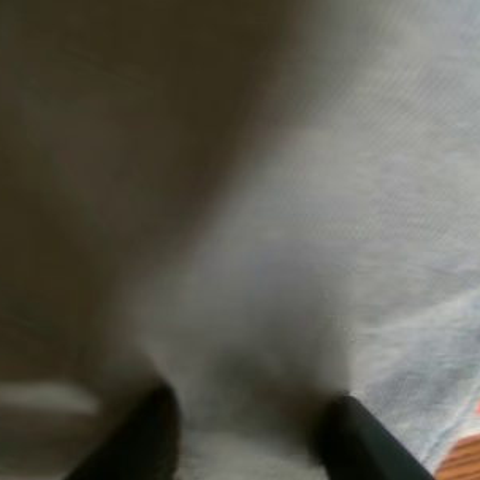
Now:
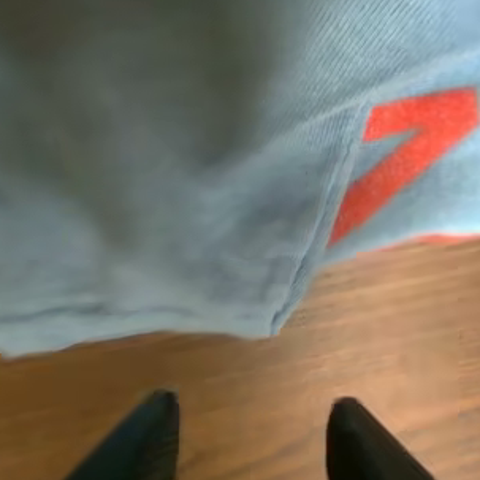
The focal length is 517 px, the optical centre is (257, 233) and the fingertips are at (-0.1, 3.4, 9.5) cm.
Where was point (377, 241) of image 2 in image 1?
out of view
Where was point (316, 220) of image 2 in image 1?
[469, 392]
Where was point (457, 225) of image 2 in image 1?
out of view
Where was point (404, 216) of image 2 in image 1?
out of view
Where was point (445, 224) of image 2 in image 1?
out of view
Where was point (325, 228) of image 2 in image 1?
[477, 401]
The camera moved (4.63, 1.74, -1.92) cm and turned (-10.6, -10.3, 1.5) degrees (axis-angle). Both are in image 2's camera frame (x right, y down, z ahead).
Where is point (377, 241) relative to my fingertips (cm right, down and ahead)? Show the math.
In image 1: out of view, so can't triangulate
Estimated depth ~ 11.8 cm
Right of the camera = (x - centre x) * depth / focal length = (377 - 257) * 11.8 / 517 = 2.7 cm
Down from the camera = (y - centre y) * depth / focal length = (241 - 233) * 11.8 / 517 = 0.2 cm
From the fingertips = (right, down, depth) - fingertips = (2.7, 0.2, 11.8) - (-0.1, 3.4, 9.5) = (2.8, -3.2, 2.3) cm
Between the fingers? no
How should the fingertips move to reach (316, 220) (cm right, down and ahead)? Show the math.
In image 1: (469, 392)
Lens distortion: small
Corrected for the turn = (469, 392) rotated by (10.6, 10.3, -1.5) degrees = (580, 295)
Shift in x = 580 - 316 = 264 px
Pixels from centre = 580 - 257 = 323 px
Depth = (focal length * move right - pixels from centre * move ahead) / shift = (517 * 4.63 - 323 * (-1.92)) / 264 = (2393.71 - (-620.16)) / 264 = 3013.87 / 264 = 11.4 cm
Right of the camera = (x - centre x) * depth / focal length = (316 - 257) * 11.4 / 517 = 1.3 cm
Down from the camera = (y - centre y) * depth / focal length = (220 - 233) * 11.4 / 517 = -0.3 cm
From the fingertips = (right, down, depth) - fingertips = (1.3, -0.3, 11.4) - (-0.1, 3.4, 9.5) = (1.4, -3.7, 1.9) cm
Between the fingers? no
